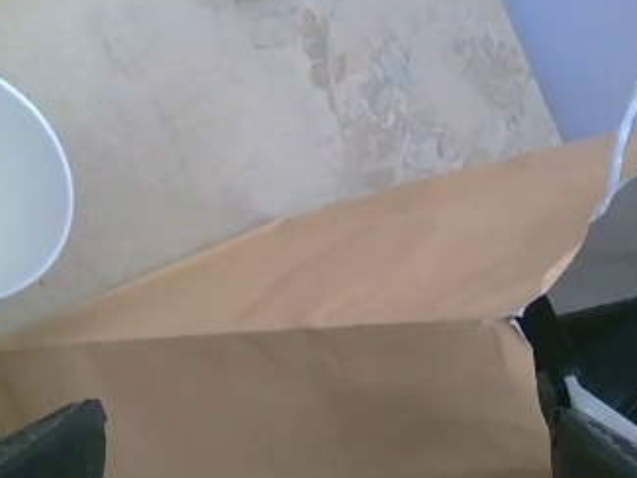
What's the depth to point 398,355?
19.2 centimetres
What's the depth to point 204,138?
46.7 centimetres
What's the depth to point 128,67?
44.0 centimetres
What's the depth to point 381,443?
20.5 centimetres
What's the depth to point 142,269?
41.9 centimetres
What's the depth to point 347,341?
20.1 centimetres
